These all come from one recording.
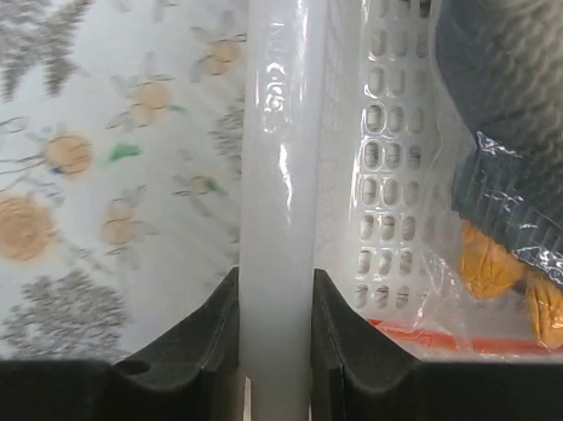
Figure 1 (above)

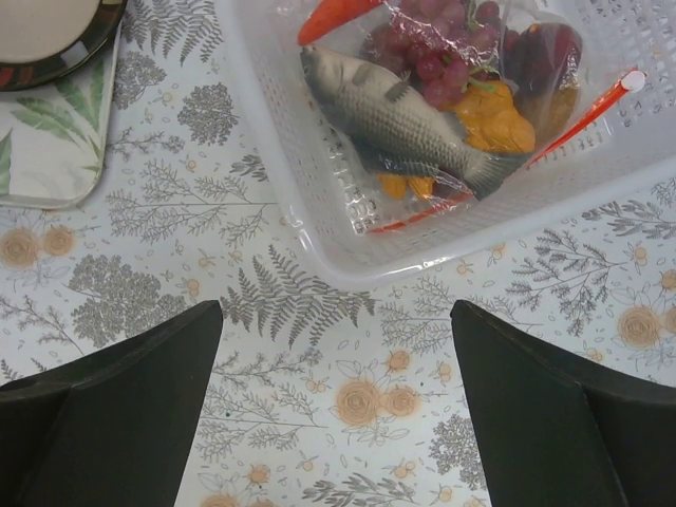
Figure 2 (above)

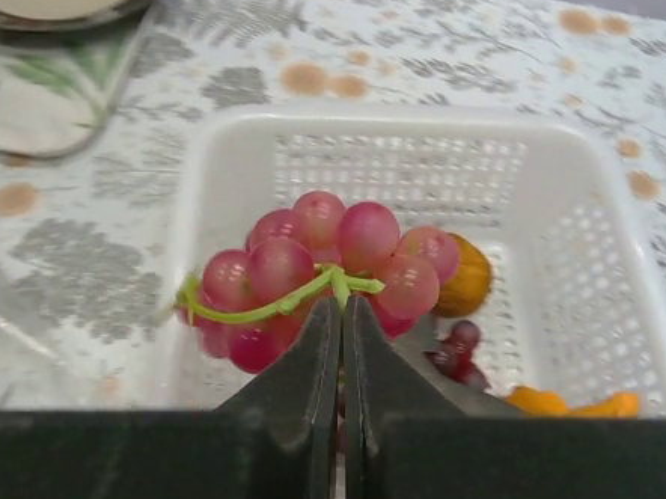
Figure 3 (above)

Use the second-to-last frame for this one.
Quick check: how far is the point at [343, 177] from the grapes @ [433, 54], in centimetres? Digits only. 13.7
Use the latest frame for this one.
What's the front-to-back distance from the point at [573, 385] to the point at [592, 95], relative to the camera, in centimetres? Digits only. 16.7
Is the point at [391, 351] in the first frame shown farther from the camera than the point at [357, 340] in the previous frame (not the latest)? No
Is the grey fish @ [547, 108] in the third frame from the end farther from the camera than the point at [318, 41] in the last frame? No
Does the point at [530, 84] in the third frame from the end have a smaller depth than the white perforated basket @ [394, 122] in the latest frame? Yes
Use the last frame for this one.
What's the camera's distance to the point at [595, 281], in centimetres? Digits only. 35.0
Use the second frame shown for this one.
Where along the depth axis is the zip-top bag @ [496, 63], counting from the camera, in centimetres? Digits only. 30.5
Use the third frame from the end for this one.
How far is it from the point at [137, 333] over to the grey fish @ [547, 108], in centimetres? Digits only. 18.2
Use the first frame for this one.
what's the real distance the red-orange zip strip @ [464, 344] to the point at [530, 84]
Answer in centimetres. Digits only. 12.2
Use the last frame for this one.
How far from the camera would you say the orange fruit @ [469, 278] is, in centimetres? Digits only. 37.4
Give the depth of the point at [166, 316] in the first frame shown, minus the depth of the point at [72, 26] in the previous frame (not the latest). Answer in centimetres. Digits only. -17.9
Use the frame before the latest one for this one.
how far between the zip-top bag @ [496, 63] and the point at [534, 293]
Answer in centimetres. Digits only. 21.2
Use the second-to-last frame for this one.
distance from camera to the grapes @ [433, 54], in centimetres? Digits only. 30.8
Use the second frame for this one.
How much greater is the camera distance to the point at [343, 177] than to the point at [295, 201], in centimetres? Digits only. 10.6
